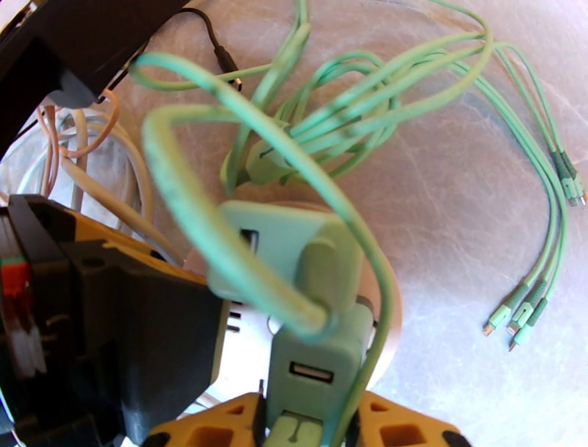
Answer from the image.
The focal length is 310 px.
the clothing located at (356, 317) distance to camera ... no clothing visible
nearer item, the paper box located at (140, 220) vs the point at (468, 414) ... can't see any paper box
